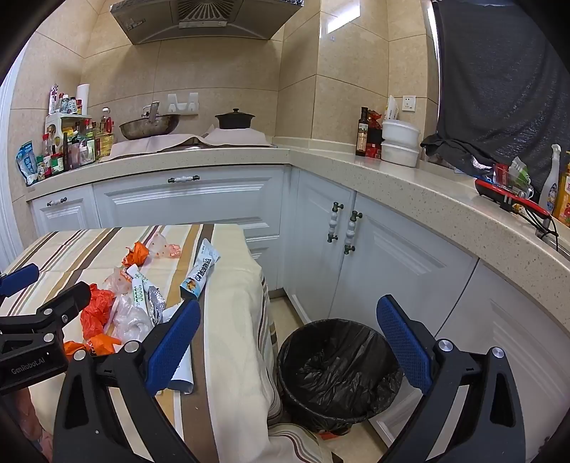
Query: How far off is the surface at (x=132, y=303) from whoever took this picture?
Result: 26.2 centimetres.
Query: How far off is the surface at (x=359, y=152) from whoever took this picture?
Result: 89.3 centimetres.
Query: How far off is the surface at (x=207, y=291) from whoever took this picture?
Result: 31.4 centimetres.
Query: How far off is the surface at (x=263, y=125) from whoever took this picture?
Result: 123.2 centimetres.
